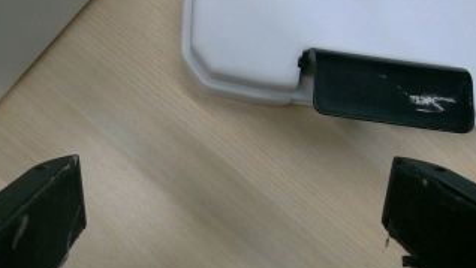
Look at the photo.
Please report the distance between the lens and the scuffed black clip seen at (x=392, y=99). Estimated at 0.131 metres.
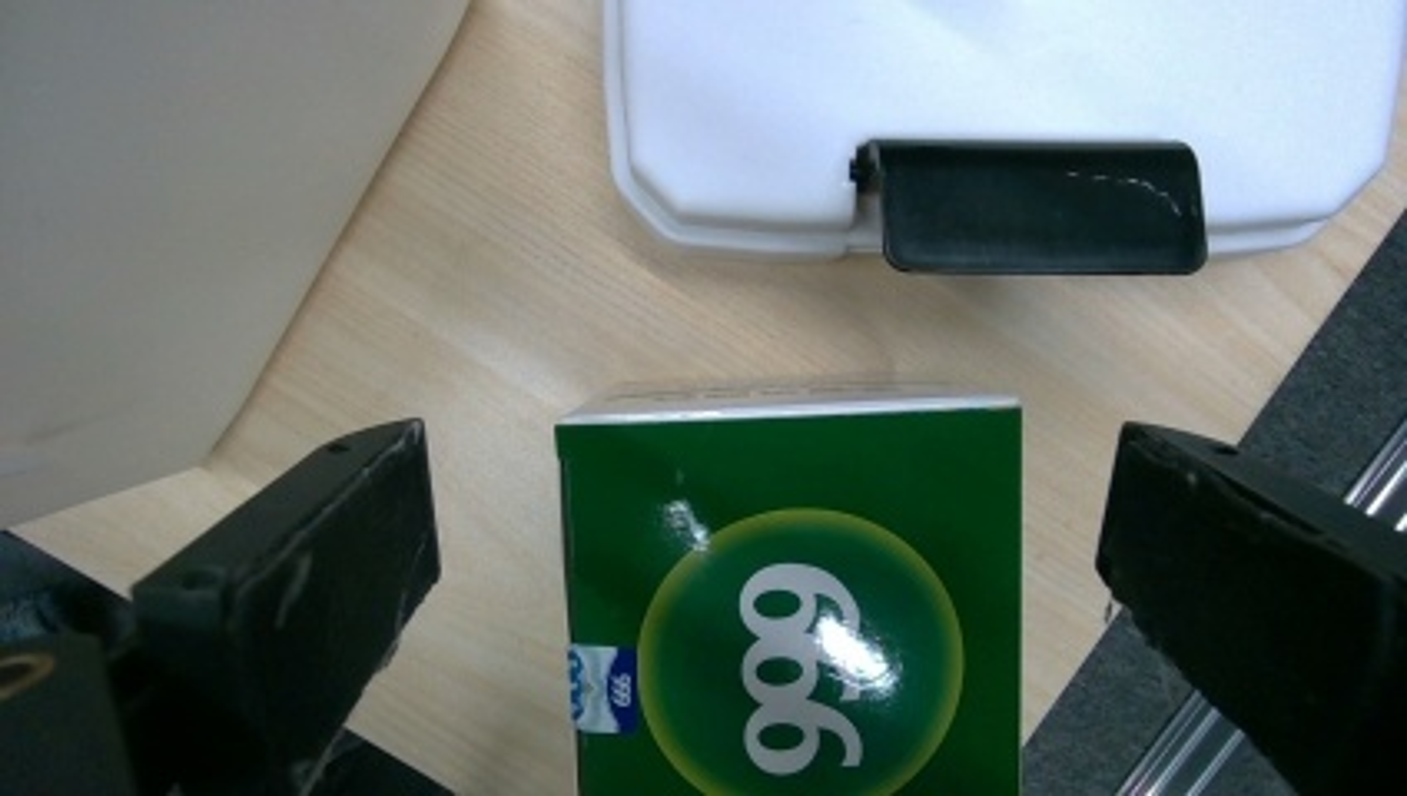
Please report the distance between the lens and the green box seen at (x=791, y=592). Estimated at 0.119 metres.
